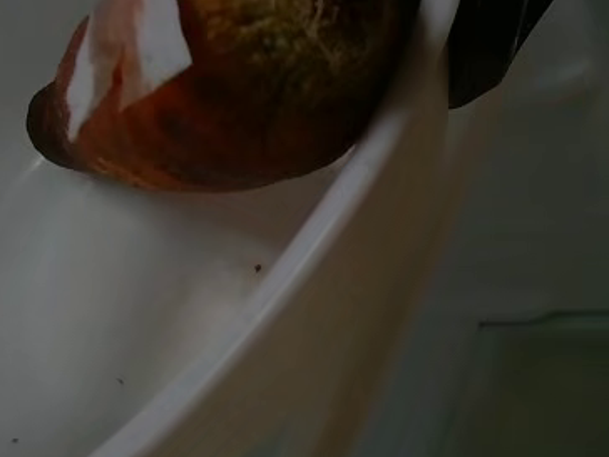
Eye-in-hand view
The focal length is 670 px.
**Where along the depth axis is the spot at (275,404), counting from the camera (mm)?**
82 mm

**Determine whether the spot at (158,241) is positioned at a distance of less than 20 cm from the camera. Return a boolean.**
true

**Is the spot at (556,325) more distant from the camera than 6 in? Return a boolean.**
true

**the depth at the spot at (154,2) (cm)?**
6.6 cm

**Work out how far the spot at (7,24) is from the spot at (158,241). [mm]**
70 mm

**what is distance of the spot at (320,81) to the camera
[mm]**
64 mm

